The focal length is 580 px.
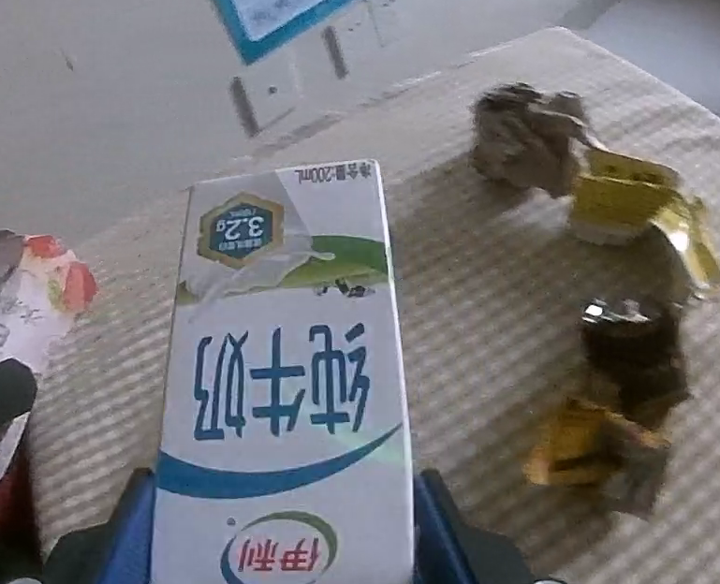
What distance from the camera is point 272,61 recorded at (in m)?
0.733

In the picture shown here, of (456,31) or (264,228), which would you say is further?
(456,31)

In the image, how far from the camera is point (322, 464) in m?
0.104

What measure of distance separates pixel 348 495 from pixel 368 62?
87.1 centimetres

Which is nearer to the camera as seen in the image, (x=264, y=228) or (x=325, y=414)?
(x=325, y=414)

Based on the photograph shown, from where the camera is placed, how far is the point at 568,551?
0.708 ft

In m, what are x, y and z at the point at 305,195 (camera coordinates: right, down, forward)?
(-0.013, -0.024, 0.142)

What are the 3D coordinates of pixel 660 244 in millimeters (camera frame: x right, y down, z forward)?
(149, -26, 258)

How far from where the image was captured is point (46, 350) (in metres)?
0.181

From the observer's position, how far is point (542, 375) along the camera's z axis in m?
0.274

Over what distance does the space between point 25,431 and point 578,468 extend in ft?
1.030

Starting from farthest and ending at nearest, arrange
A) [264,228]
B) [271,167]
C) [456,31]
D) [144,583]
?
[456,31]
[271,167]
[264,228]
[144,583]

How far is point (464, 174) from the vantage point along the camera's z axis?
0.381m

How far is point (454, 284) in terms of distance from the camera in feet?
1.055

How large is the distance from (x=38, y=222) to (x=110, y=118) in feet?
0.471

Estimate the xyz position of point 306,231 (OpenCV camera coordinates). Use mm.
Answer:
(-12, -14, 136)

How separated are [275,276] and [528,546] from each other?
0.171 metres

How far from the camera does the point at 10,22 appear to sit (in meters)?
0.454

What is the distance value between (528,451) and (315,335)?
170 millimetres

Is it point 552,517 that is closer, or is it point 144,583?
point 144,583

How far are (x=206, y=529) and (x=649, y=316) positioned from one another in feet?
0.710

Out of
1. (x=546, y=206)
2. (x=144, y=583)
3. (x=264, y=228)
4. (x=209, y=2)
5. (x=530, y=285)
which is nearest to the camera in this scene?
(x=144, y=583)

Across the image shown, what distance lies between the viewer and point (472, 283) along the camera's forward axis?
320 millimetres
